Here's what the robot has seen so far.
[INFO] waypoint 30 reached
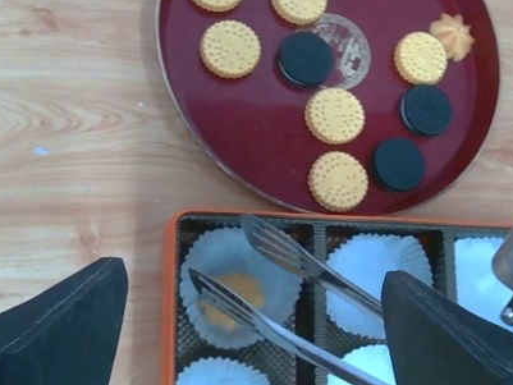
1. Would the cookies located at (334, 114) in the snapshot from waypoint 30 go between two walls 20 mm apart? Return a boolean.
false
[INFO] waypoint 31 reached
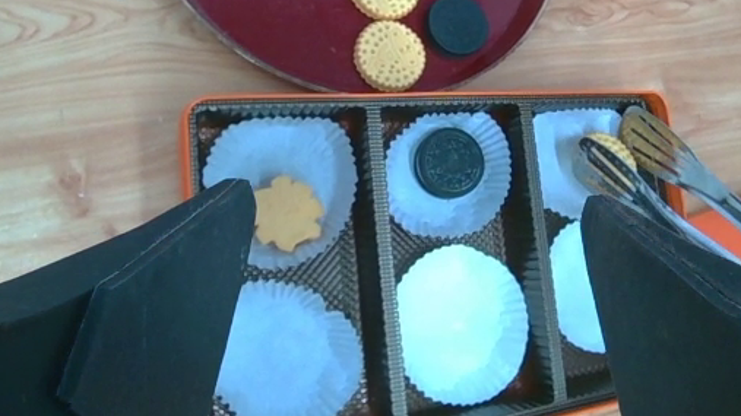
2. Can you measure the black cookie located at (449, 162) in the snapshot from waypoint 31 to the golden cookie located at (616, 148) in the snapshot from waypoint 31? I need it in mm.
approximately 128 mm
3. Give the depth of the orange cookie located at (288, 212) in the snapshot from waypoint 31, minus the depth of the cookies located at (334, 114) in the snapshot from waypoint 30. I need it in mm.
-80 mm
